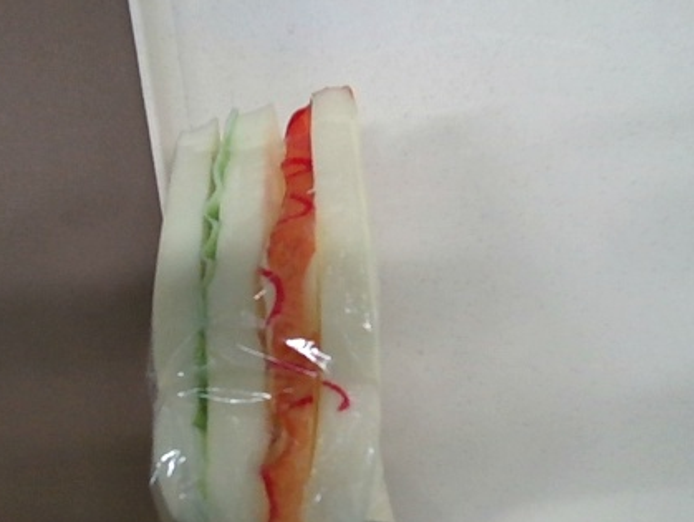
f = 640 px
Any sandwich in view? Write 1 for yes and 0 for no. 1
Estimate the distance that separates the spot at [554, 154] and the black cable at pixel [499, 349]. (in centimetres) not found
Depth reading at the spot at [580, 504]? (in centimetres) 23.6 centimetres
